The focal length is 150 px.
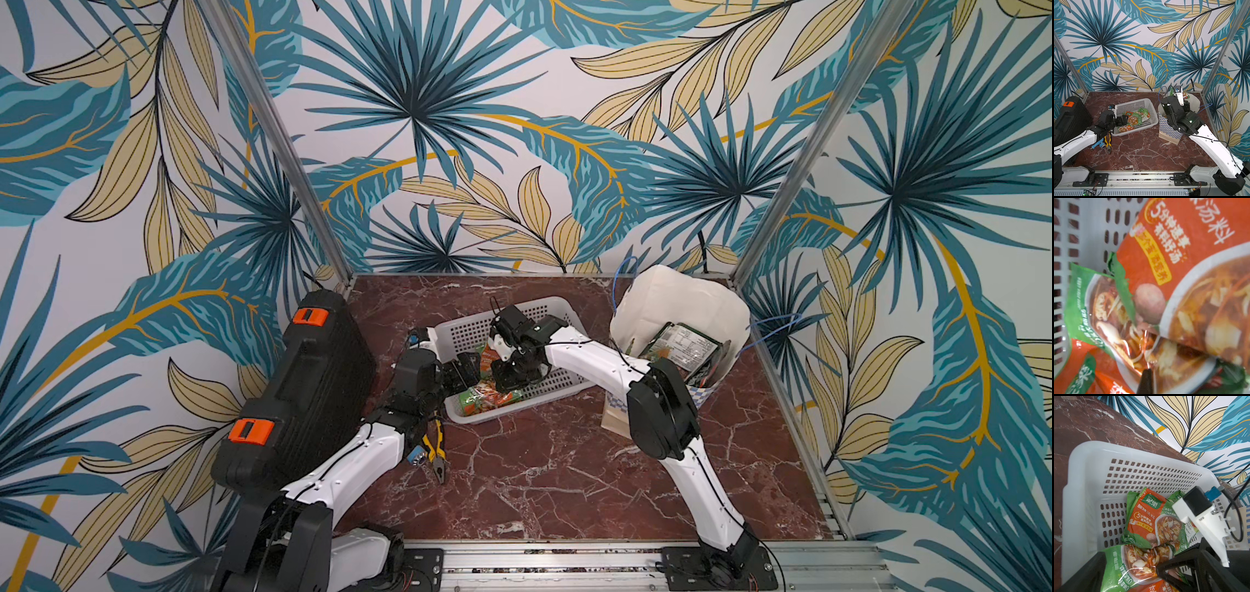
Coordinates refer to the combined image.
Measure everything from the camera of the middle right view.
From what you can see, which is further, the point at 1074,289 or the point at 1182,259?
the point at 1074,289

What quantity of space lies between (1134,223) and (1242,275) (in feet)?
0.205

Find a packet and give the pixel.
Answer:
(1169, 370)

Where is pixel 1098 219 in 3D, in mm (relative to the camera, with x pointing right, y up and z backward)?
(-45, 60, -125)

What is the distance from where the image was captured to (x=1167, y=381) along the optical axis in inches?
2.75

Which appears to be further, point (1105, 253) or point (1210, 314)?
point (1105, 253)

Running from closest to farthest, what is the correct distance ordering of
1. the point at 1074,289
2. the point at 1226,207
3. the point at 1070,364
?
1. the point at 1226,207
2. the point at 1074,289
3. the point at 1070,364

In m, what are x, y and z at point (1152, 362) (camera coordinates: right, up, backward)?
(0.001, -0.035, -0.084)

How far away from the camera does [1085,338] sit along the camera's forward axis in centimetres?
13.0

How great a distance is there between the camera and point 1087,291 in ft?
0.362

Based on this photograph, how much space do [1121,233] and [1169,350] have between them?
0.299ft

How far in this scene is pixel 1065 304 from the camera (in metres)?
0.140

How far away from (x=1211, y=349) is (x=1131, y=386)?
0.230 feet

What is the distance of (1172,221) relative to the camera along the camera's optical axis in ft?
0.236

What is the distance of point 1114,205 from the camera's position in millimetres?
117

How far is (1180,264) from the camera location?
7.1 centimetres

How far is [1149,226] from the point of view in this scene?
0.253 feet

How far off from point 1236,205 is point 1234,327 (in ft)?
0.164
